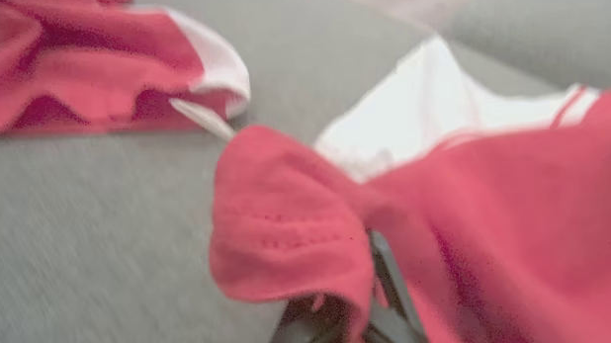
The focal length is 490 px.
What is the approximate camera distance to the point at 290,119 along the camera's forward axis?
24.9 cm

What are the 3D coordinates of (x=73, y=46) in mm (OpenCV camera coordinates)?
(-126, -68, 282)

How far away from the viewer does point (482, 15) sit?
50.4 cm

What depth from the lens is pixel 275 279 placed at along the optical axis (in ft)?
0.29

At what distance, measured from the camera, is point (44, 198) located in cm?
20.6

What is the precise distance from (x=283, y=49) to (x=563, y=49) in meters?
0.29

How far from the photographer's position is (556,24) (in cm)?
46.2

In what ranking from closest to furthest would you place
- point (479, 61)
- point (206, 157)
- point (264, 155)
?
point (264, 155) → point (206, 157) → point (479, 61)

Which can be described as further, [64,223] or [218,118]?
[218,118]

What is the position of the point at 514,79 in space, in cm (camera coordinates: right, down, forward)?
(13.9, -6.1, 31.9)

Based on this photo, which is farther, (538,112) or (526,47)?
(526,47)

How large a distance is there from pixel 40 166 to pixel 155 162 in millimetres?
49

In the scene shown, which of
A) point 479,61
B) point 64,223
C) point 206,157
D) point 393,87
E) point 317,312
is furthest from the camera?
point 479,61

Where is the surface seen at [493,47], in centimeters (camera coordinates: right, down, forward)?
(18.6, -12.2, 47.7)

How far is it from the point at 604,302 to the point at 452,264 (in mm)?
34

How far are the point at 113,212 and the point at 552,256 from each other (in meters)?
0.16

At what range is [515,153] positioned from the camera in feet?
0.39

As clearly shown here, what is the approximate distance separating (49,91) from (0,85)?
34 millimetres

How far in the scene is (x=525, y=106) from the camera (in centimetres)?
25.6

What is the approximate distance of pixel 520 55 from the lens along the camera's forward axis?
46.1cm

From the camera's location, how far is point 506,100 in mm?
272

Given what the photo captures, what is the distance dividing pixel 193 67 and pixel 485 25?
34.4 cm

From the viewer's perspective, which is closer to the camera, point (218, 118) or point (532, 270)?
point (532, 270)
